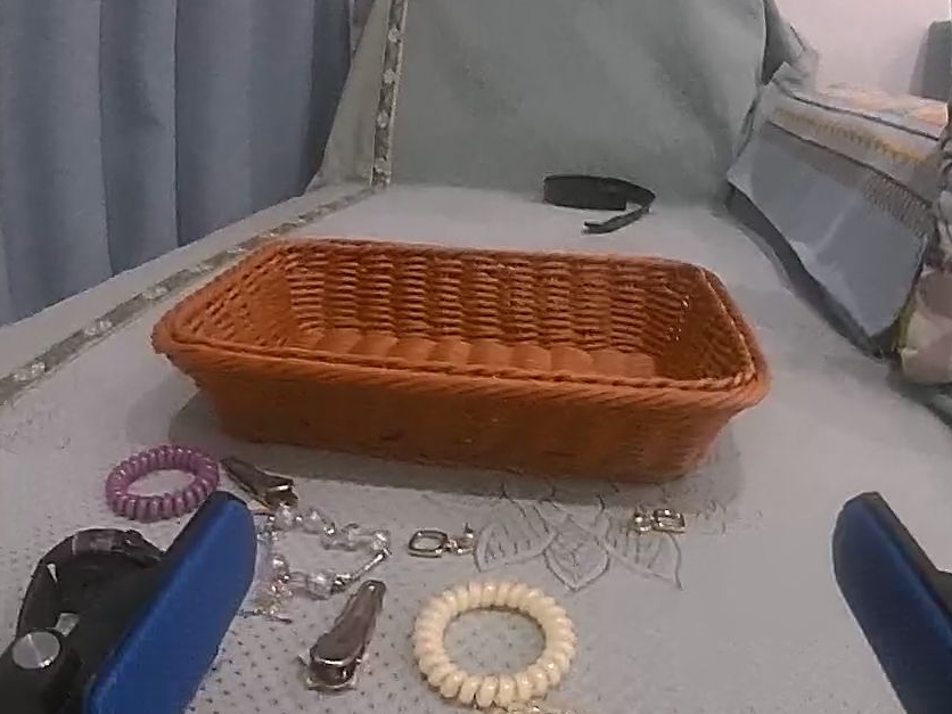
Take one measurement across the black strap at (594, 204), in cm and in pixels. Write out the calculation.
Actual size: about 17.2 cm
Opposite edges: (550, 204), (651, 204)
Apparent size = 651 - 550 = 101 px
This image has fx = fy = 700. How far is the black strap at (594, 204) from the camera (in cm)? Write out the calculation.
Depth = focal length * actual size / apparent size = 700 * 17.2 / 101 = 119.2 cm
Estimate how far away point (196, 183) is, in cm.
90.6
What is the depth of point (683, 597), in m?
0.251
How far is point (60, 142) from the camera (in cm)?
62.5
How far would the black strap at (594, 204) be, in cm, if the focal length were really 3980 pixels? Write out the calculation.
Depth = focal length * actual size / apparent size = 3980 * 17.2 / 101 = 677.8 cm
